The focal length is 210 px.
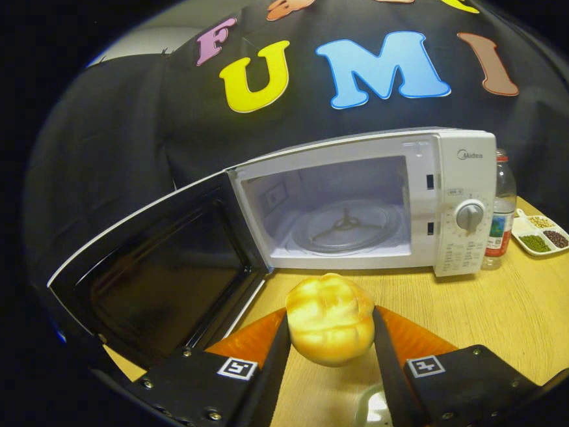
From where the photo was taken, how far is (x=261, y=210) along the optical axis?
1.322 ft

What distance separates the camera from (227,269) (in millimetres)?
342

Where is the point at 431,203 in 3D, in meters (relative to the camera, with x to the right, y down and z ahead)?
(0.185, -0.018, 0.225)

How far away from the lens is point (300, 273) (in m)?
0.406

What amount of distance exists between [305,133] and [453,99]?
1.499 ft

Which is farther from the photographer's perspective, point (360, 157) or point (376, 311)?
point (360, 157)

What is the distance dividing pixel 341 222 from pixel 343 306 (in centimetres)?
34.3

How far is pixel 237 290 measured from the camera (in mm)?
329

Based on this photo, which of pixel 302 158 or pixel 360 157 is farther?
pixel 302 158

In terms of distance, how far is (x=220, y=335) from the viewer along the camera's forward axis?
0.855 ft

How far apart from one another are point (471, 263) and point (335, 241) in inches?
9.73

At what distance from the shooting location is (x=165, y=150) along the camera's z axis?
35.79 inches

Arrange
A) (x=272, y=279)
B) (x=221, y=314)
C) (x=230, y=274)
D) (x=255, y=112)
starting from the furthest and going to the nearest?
(x=255, y=112), (x=272, y=279), (x=230, y=274), (x=221, y=314)

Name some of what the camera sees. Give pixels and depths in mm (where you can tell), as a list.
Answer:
- light wooden table [495, 309]: 147 mm
- round golden-yellow bread roll [330, 318]: 108 mm
- white tray [540, 234]

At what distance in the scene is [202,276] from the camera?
288 mm

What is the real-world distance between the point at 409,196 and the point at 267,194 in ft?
0.884

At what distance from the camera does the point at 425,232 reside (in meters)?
0.250

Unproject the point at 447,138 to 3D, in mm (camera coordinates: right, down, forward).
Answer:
(172, -102, 171)
